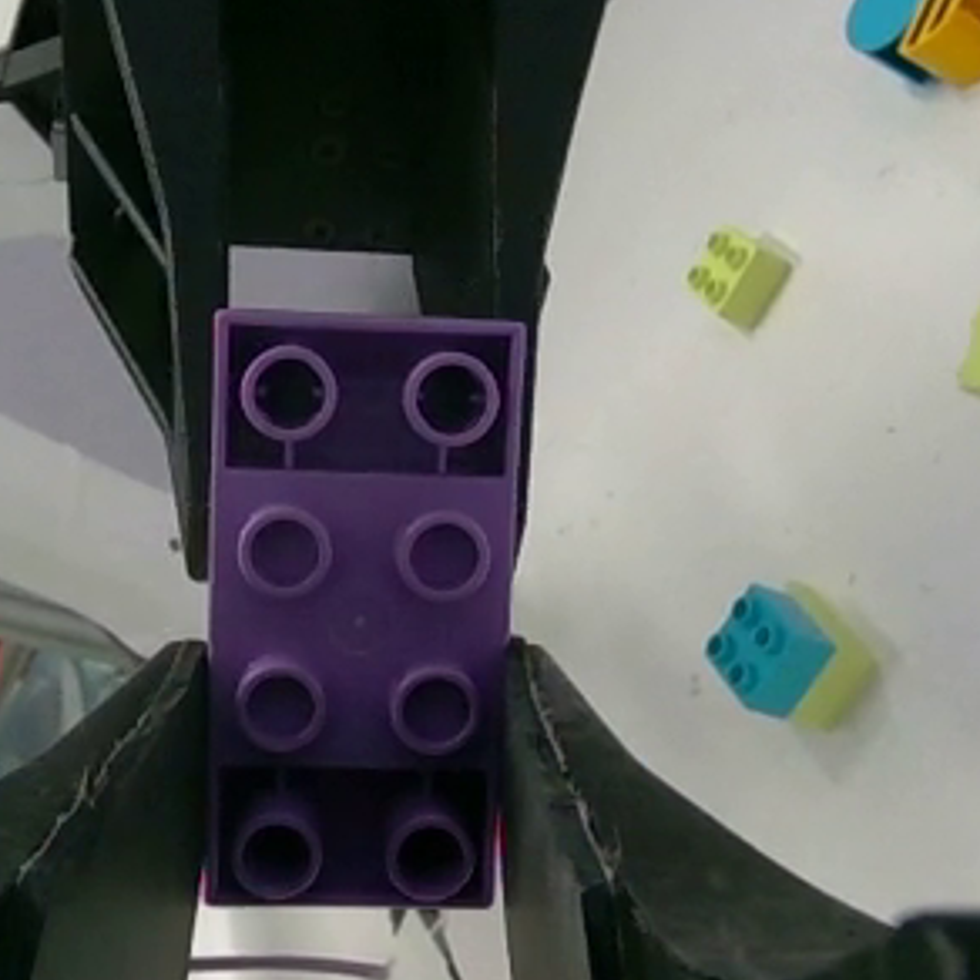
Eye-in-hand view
Of the purple brick at (367, 431) and the lime green lego at (740, 270), the one sitting further away is the lime green lego.
To grasp the lime green lego at (740, 270), the gripper must open about 3.7 centimetres.
The estimated width of the purple brick at (367, 431) is 3.0 centimetres.
The longest side of the purple brick at (367, 431) is approximately 6.1 centimetres.
